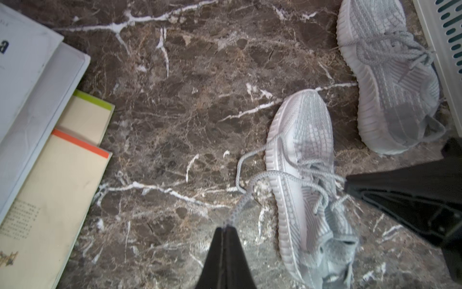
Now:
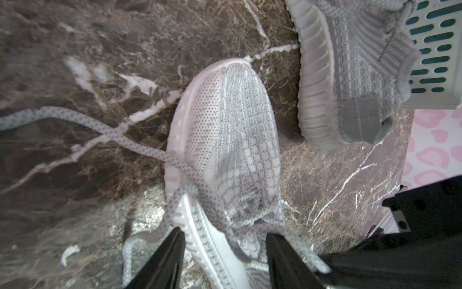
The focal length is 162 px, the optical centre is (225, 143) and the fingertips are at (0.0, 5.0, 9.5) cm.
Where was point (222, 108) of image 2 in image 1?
[300, 108]
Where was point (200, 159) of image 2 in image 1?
[285, 129]
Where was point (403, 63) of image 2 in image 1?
[421, 83]
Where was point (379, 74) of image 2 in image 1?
[408, 91]
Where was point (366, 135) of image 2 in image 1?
[408, 131]
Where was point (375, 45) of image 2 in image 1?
[403, 76]
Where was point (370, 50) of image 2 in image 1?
[400, 79]
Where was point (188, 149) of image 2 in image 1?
[281, 124]
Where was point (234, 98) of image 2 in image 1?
[307, 106]
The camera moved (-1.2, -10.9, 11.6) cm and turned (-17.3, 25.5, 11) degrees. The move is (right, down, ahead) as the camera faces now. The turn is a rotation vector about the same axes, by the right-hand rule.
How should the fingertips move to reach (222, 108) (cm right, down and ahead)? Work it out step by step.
In image 1: (300, 108)
Lens distortion: small, but non-square pixels can throw off triangulation
Estimated depth ≈ 10.2 cm
Right of the camera = (x - centre x) × depth / focal length = (222 - 225) × 10.2 / 162 = -0.2 cm
Down from the camera = (y - centre y) × depth / focal length = (108 - 143) × 10.2 / 162 = -2.2 cm
Offset = (right, down, depth) - fingertips = (-0.2, -2.2, 10.2) - (0.0, 5.0, 9.5) = (-0.2, -7.2, 0.7) cm
Between the fingers? no
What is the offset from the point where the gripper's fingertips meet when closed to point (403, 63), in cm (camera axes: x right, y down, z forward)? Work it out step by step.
In image 1: (421, 83)
Lens distortion: small
Corrected for the turn = (421, 83) rotated by (17.3, -25.5, -11) degrees = (302, 24)
Shift in x = 302 - 403 = -101 px
Pixels from centre = 302 - 225 = 77 px
Depth = (focal length × move right - pixels from centre × move ahead) / shift = (162 × (-1.2) - 77 × 11.6) / (-101) = (-194.4 - 893.2) / (-101) = -1087.6 / (-101) = 10.8 cm
Right of the camera ≈ 11.9 cm
Down from the camera ≈ -5.0 cm
Offset = (right, down, depth) - fingertips = (11.9, -5.0, 10.8) - (0.0, 5.0, 9.5) = (11.9, -10.0, 1.3) cm
Between the fingers? no
